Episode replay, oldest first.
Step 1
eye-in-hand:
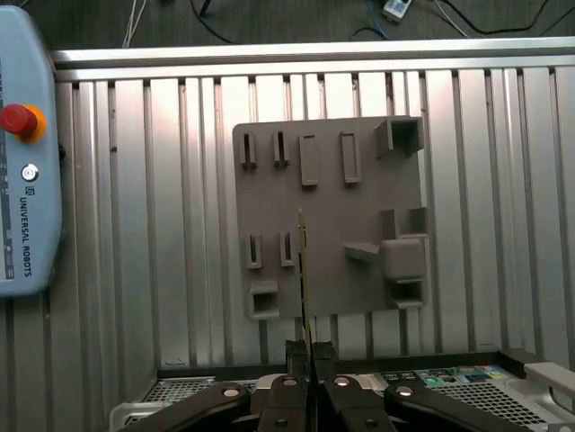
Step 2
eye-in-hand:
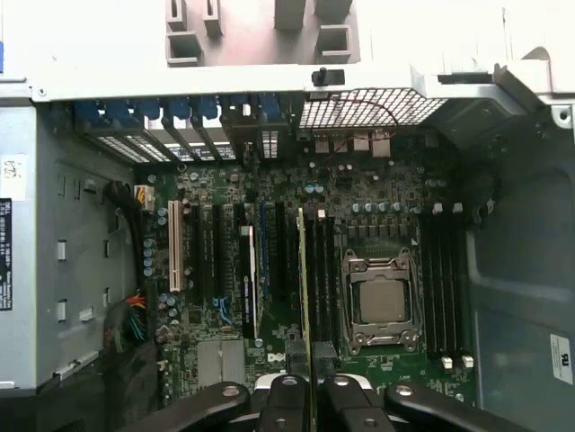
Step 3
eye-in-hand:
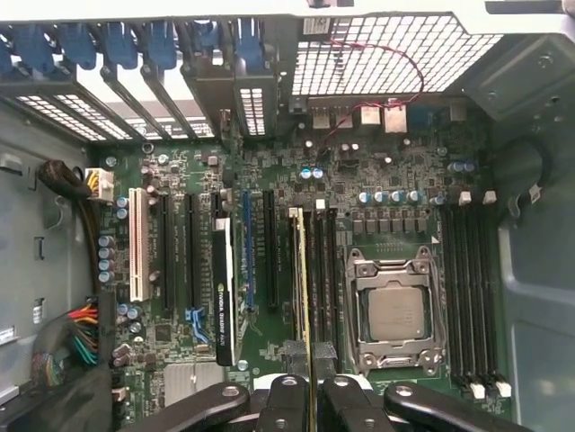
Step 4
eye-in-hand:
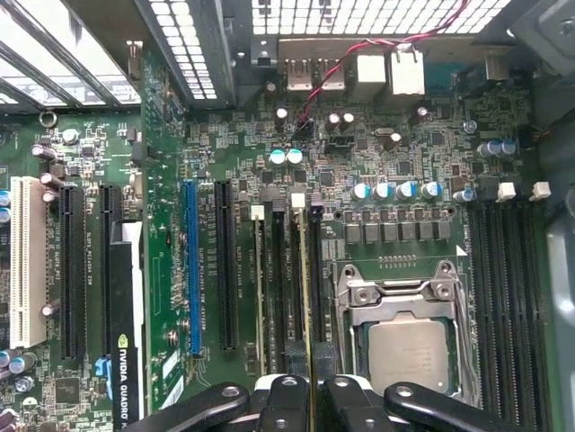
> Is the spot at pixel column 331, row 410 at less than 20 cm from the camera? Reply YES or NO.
YES.
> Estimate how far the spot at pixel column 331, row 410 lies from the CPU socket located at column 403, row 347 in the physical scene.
Around 9.7 cm.
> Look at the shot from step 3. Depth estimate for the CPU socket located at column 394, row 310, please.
Around 27.7 cm.
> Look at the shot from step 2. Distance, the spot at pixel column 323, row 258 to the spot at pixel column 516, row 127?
Around 19.2 cm.
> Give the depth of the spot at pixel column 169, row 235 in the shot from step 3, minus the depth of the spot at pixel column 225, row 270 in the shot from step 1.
-11.9 cm.
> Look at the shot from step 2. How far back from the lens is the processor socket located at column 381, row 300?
Around 34.5 cm.
